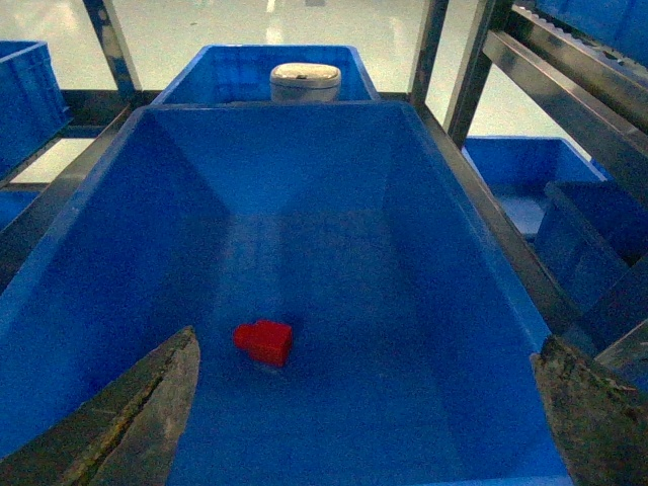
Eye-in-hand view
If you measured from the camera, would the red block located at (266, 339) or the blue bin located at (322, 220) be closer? The red block.
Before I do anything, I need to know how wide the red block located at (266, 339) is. Roughly 0.042 metres.
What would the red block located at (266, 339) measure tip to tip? Roughly 0.061 metres.
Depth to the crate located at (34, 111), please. Roughly 0.818 metres.
